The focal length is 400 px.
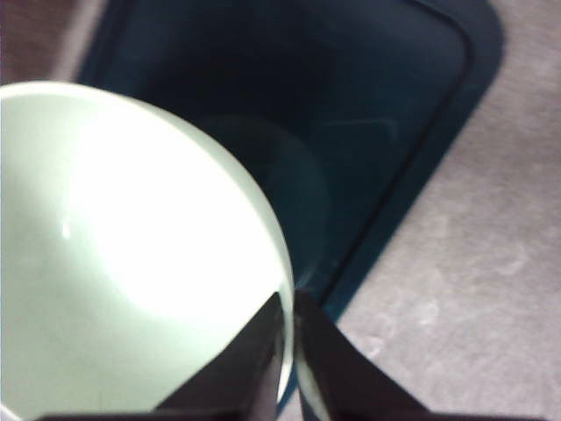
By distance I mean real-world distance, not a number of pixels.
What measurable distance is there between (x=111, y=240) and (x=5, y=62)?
0.355 ft

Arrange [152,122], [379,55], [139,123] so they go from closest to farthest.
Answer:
1. [152,122]
2. [139,123]
3. [379,55]

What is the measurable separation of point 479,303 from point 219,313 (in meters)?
0.11

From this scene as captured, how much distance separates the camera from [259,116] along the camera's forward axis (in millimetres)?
172

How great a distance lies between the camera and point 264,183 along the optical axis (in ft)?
0.58

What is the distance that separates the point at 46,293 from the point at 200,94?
0.338 ft

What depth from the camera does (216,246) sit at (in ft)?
0.52

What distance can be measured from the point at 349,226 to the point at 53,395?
0.13 metres

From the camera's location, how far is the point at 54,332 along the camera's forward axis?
0.517ft

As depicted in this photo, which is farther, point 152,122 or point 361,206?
point 361,206

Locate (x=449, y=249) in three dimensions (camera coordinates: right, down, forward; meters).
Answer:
(0.069, 0.017, 0.171)

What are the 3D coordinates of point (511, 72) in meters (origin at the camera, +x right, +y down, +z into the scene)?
(0.087, -0.054, 0.156)

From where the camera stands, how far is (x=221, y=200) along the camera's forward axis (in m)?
0.15

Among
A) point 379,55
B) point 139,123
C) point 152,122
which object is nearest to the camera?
point 152,122

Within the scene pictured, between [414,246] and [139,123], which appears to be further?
[414,246]

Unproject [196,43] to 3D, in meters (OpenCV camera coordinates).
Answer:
(-0.039, -0.072, 0.172)

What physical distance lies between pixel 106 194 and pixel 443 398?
173mm

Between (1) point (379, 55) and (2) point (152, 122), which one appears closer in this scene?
(2) point (152, 122)

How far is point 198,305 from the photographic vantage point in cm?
16.6

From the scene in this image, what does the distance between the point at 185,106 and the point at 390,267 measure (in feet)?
0.38

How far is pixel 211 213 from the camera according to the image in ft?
0.50

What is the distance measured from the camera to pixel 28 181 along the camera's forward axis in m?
0.14

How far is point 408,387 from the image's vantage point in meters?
0.19
